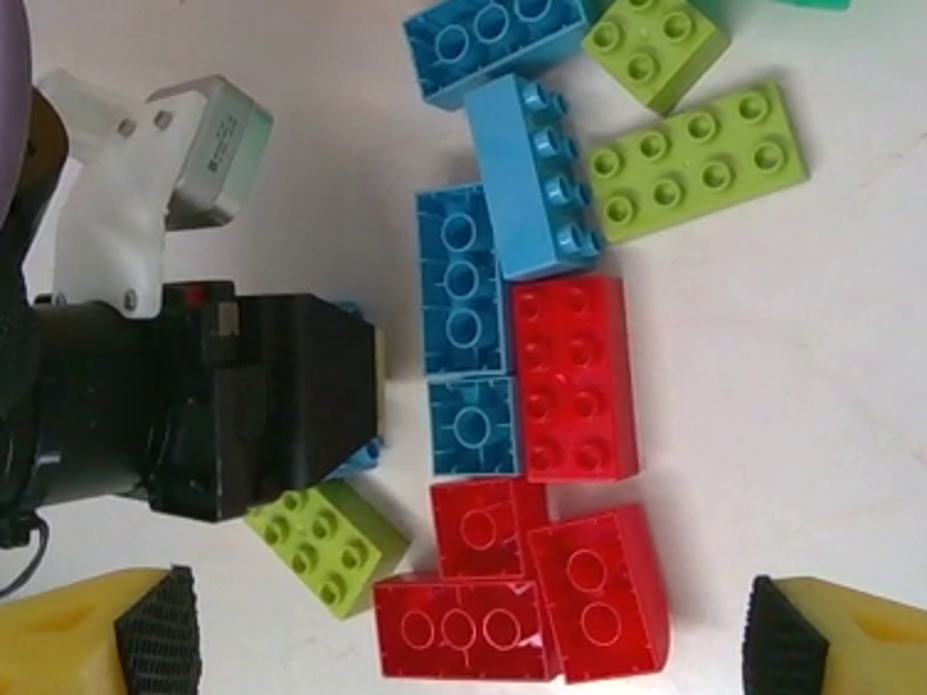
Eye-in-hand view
Compared with the light blue rectangular plastic brick at (459,272), the lime green brick at (723,154) sits to the right in the photo.
The vertical direction in the picture that takes the light blue rectangular plastic brick at (459,272) to the lime green brick at (723,154) is up.
